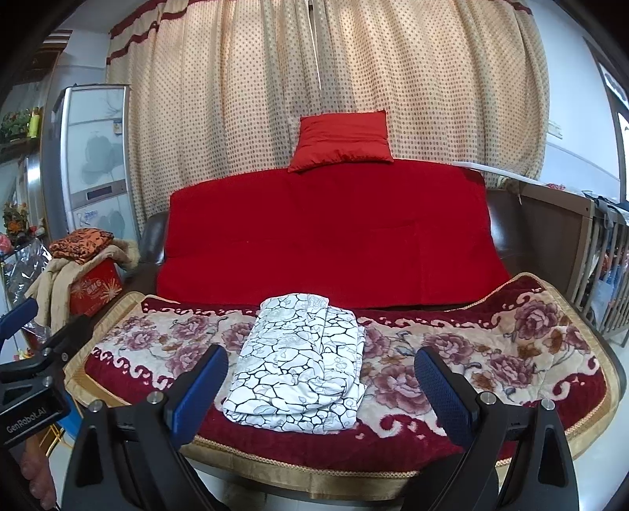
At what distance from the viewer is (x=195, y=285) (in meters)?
0.89

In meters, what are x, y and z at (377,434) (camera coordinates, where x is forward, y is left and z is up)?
(0.347, -0.105, -0.277)

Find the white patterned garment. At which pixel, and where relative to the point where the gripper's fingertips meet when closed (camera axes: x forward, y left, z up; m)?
(298, 365), offset (0.255, 0.034, -0.113)

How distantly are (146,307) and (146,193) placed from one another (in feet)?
2.71

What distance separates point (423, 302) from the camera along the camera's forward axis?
716mm

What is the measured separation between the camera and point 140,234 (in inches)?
49.91

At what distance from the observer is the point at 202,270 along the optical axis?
90.6 cm

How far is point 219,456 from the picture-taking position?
1.202 ft

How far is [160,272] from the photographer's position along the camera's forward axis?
948 mm

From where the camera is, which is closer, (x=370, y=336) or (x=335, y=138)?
(x=370, y=336)

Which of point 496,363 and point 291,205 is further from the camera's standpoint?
point 291,205

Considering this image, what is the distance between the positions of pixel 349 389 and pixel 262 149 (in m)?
1.13

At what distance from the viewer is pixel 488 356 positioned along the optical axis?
0.47 metres

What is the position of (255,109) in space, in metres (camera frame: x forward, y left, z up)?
(0.975, 0.315, 0.845)

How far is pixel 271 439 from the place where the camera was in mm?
360

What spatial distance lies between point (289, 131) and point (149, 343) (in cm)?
109.4

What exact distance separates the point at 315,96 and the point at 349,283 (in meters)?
0.96

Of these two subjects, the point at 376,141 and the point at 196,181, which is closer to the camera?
the point at 376,141
